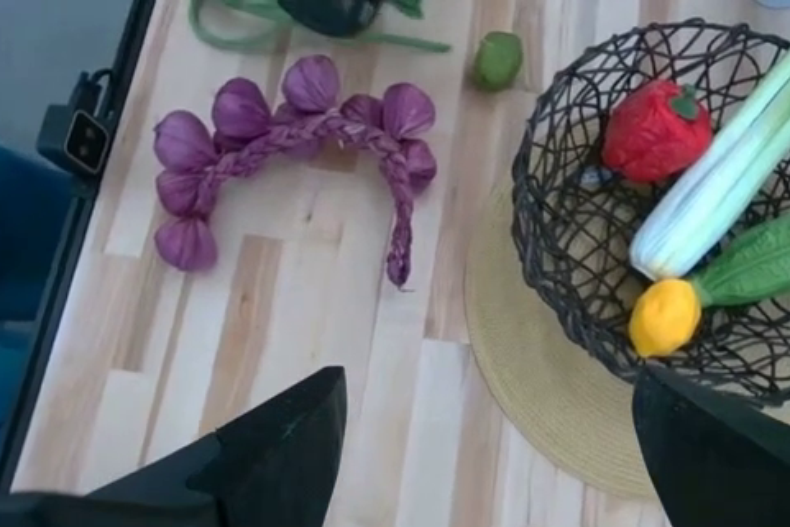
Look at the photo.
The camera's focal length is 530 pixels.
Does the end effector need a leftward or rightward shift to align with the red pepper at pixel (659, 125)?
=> right
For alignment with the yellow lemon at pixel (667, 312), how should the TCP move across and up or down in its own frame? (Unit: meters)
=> 0.172m to the right / 0.104m down
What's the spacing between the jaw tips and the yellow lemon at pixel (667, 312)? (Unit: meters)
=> about 0.359m
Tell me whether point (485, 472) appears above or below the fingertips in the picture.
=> below
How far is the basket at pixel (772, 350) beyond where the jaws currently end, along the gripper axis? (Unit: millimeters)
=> about 308mm
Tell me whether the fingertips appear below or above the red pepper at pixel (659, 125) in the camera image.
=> below
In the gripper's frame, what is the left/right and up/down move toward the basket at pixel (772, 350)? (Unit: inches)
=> 10.7in to the right / 5.6in down
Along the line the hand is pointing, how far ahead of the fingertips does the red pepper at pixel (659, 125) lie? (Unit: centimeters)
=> about 35.4cm
